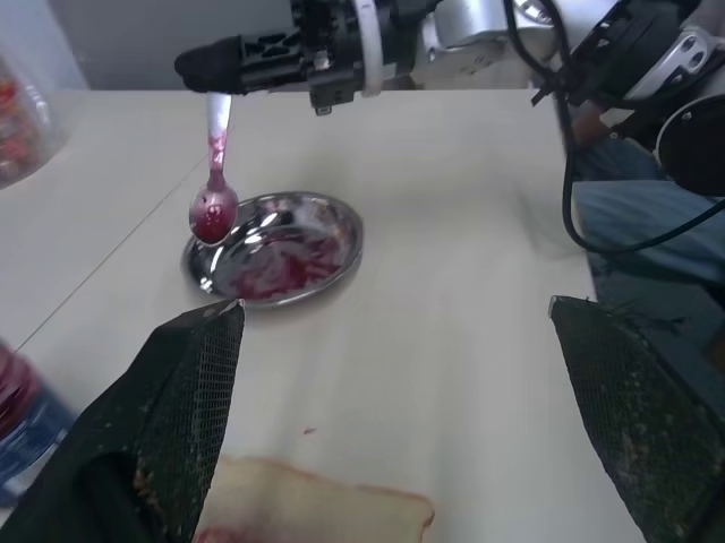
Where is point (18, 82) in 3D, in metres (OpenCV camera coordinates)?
(-0.409, -0.231, 0.531)

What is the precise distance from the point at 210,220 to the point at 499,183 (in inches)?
11.13

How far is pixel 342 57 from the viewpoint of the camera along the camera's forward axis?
0.252m

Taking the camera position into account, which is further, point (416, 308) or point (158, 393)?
point (416, 308)

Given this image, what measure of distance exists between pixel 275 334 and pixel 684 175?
265 millimetres

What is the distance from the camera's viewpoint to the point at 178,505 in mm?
65

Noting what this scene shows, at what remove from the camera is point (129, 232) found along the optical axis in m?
0.422

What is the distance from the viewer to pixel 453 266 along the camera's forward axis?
344 mm

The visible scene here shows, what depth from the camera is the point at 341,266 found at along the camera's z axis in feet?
1.062

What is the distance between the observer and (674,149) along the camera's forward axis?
24.5 centimetres

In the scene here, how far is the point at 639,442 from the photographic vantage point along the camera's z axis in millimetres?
70

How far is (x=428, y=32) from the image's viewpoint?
0.254m

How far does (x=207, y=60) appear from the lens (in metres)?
0.248

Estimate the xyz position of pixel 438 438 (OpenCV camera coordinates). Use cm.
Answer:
(4.2, 8.8, 24.0)

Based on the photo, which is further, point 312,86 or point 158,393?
point 312,86

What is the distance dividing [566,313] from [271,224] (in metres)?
0.315

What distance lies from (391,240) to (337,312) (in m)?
0.089

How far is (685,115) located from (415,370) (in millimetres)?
204

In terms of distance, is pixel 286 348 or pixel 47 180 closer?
pixel 286 348

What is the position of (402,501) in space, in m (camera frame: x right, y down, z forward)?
(0.020, 0.111, 0.217)

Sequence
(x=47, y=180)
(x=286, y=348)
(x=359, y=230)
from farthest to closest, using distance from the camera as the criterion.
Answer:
(x=47, y=180) > (x=359, y=230) > (x=286, y=348)

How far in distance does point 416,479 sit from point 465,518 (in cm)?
2.9

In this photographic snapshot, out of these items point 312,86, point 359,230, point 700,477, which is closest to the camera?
point 700,477
